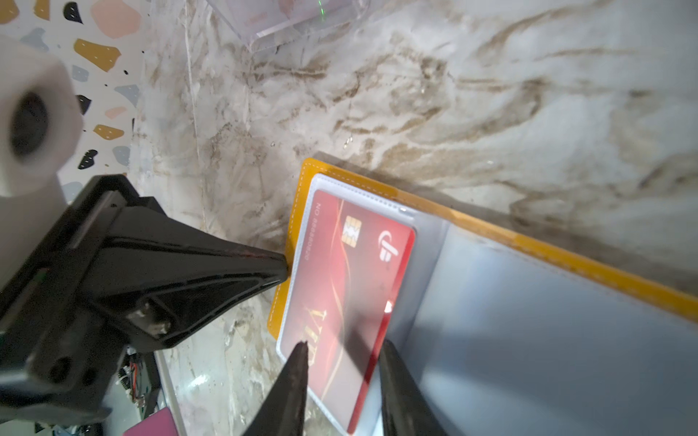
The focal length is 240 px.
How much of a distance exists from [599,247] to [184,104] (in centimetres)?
33.8

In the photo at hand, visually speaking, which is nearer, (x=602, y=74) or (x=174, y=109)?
(x=602, y=74)

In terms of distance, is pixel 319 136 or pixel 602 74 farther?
pixel 319 136

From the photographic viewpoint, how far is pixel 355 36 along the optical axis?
119mm

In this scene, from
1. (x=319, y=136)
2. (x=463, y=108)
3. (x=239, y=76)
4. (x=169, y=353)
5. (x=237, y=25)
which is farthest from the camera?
(x=169, y=353)

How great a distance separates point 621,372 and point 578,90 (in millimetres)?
68

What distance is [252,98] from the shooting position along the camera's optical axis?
17.9cm

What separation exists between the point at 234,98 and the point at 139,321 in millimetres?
157

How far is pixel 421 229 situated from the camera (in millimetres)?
83

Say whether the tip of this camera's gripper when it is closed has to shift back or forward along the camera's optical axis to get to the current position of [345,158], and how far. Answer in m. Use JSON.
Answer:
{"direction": "forward", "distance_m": 0.027}

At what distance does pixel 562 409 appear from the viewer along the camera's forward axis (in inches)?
2.47

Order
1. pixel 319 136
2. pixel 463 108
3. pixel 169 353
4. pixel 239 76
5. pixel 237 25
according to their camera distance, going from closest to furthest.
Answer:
pixel 463 108
pixel 319 136
pixel 237 25
pixel 239 76
pixel 169 353

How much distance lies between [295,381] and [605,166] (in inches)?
4.06

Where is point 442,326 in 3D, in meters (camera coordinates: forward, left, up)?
(0.084, -0.034, -0.036)

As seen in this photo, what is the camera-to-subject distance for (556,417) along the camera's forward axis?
0.208 feet

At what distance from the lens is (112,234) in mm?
110

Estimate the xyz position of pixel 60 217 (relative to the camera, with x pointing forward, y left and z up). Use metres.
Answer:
(0.114, 0.132, -0.001)

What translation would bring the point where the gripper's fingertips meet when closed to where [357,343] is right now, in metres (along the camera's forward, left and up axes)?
(0.001, -0.006, 0.004)

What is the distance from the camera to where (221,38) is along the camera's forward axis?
213 mm

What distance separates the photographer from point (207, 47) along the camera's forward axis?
23.2cm

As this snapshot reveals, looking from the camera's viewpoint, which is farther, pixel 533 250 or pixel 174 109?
pixel 174 109

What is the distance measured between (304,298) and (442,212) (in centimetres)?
7.3

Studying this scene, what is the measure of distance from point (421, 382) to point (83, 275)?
0.14 meters

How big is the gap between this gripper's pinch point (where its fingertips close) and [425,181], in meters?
0.07

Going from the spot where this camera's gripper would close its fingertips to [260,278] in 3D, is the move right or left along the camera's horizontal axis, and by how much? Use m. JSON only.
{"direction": "left", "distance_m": 0.043}

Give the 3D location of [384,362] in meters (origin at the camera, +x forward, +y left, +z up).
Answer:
(0.084, -0.014, -0.047)

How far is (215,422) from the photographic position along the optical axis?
20.2 cm
